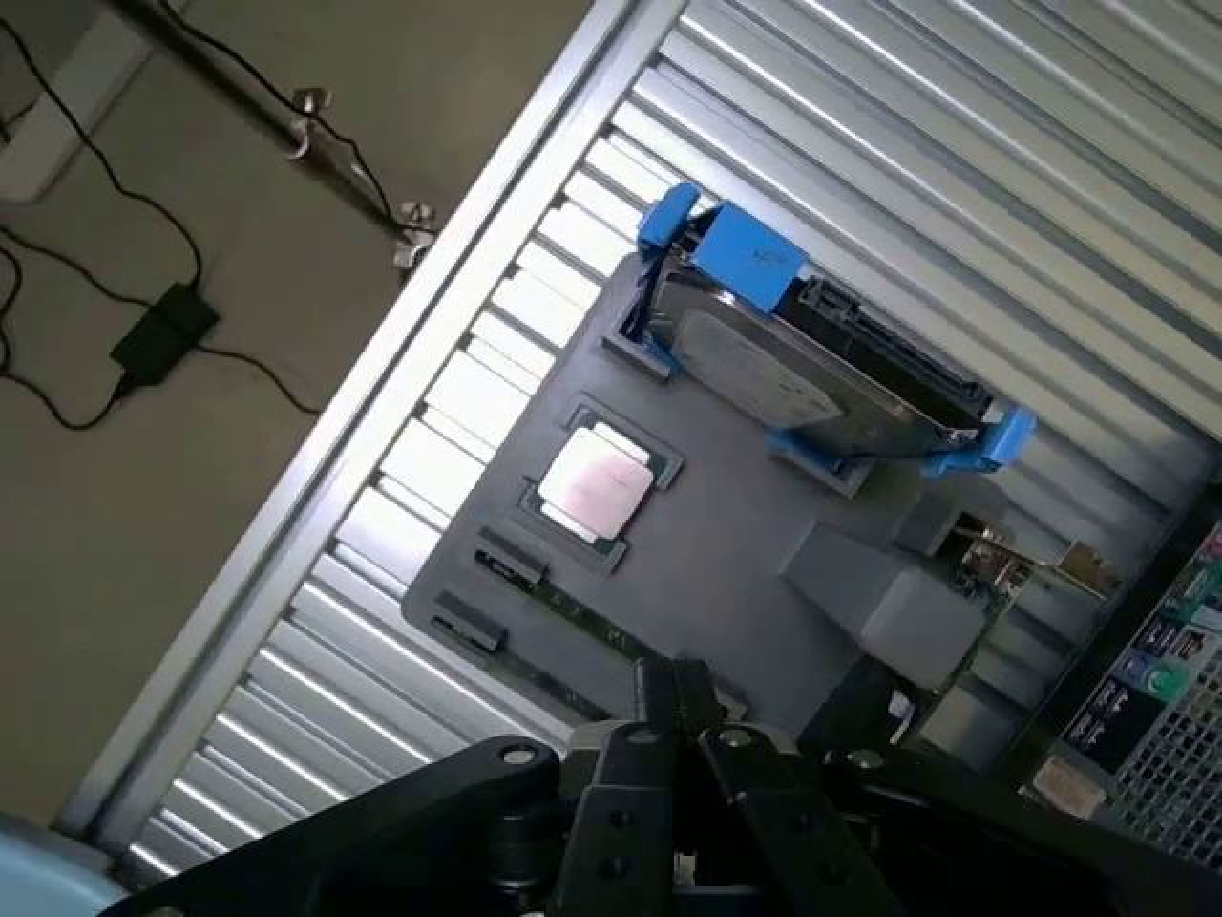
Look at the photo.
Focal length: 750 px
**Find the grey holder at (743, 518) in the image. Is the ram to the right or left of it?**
left

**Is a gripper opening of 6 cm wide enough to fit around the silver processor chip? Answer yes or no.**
Yes.

